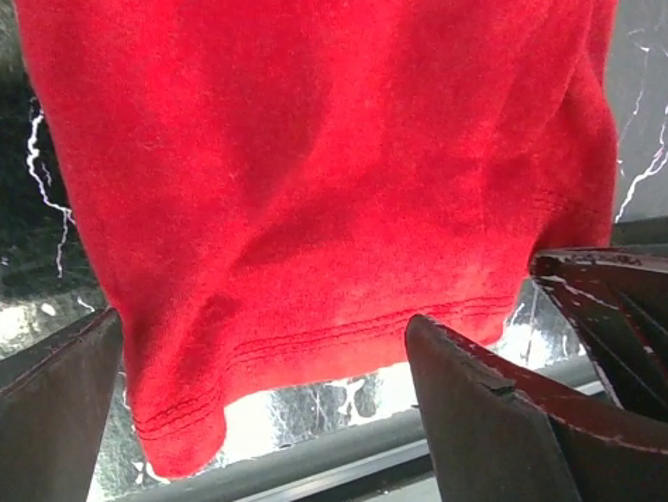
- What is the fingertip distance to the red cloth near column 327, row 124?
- 2in
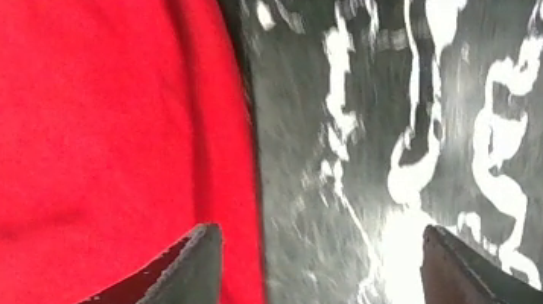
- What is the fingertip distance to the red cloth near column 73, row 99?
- 7in
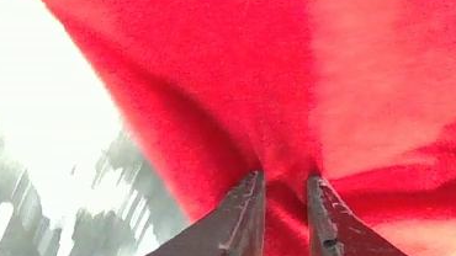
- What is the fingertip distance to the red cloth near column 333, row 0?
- 2in
